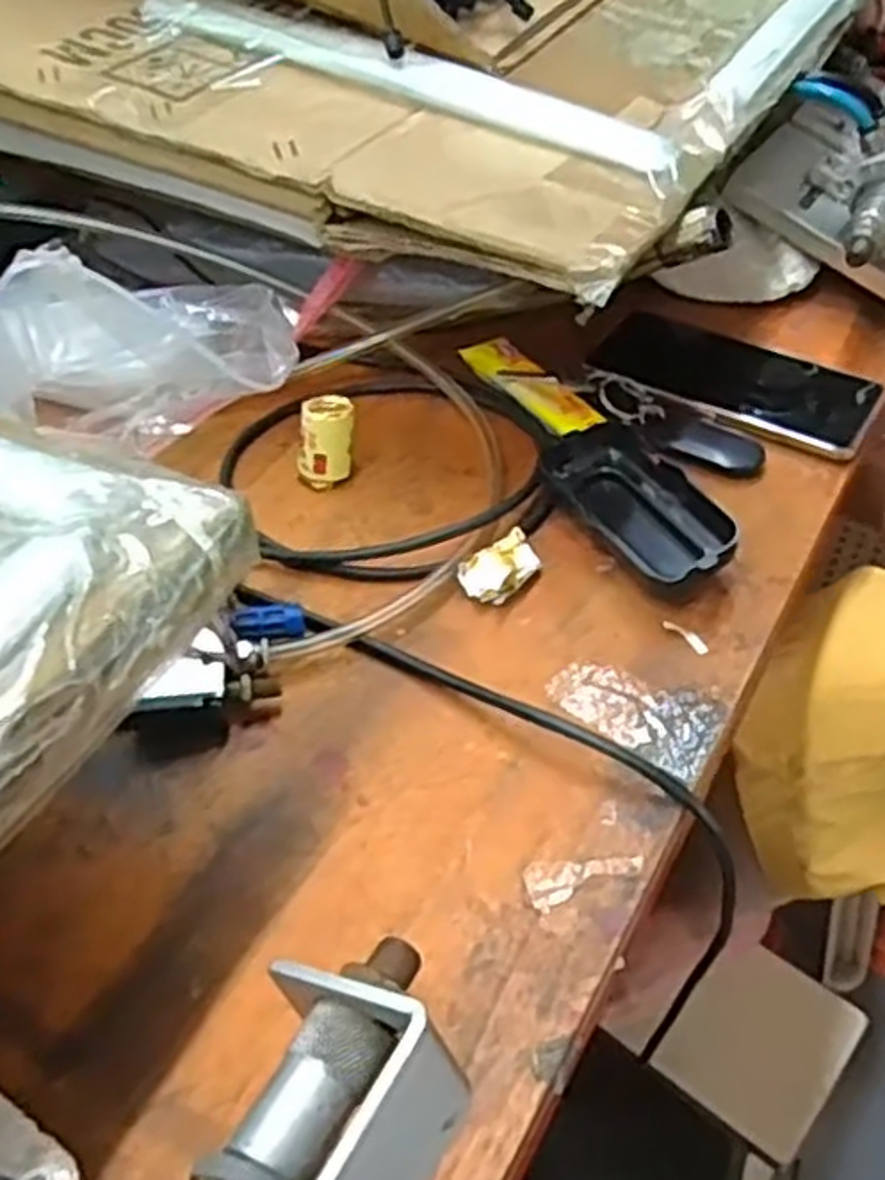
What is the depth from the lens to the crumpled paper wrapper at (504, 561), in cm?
49.7
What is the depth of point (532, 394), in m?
0.601
